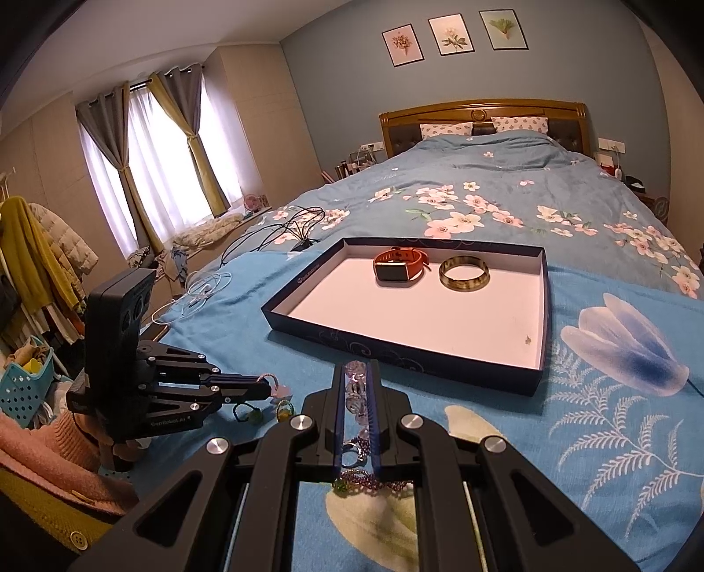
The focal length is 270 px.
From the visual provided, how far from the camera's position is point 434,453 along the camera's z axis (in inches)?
2.54

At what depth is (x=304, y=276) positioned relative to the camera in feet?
1.205

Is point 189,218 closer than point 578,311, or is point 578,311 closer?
point 578,311

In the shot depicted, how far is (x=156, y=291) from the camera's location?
5.578 feet

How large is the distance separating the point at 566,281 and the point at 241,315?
436mm

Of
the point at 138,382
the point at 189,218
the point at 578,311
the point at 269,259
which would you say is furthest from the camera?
the point at 189,218

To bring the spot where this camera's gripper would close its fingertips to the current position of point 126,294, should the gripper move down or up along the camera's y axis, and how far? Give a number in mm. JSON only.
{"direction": "up", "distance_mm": 43}

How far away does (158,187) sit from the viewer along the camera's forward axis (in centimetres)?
179.9

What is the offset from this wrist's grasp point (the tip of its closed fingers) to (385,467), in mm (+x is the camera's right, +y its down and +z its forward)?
(8, 9, -63)

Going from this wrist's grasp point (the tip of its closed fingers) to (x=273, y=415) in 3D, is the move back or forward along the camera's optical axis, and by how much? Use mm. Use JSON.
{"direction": "forward", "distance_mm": 89}

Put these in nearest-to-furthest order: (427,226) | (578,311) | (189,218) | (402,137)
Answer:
1. (578,311)
2. (427,226)
3. (402,137)
4. (189,218)

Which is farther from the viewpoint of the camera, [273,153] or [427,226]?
[273,153]

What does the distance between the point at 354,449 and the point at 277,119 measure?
9.775 ft

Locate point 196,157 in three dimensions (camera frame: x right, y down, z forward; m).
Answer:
(-1.502, -1.408, 1.983)

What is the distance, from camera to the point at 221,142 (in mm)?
2169

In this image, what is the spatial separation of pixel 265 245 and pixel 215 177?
1.938 metres

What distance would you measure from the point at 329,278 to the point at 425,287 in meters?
0.145

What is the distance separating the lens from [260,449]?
6.6 centimetres

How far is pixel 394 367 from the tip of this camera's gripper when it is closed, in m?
0.109

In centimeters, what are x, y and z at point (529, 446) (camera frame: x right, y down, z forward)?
(11.8, 9.5, 13.5)

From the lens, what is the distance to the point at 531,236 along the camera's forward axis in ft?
1.594

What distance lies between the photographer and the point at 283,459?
63 mm

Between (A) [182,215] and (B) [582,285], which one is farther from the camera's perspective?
(A) [182,215]

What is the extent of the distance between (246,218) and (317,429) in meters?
2.608

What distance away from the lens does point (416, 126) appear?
6.117 ft

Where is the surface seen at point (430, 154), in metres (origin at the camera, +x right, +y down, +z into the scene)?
(0.505, -0.983, 1.518)

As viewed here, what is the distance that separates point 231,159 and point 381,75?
170.5 centimetres
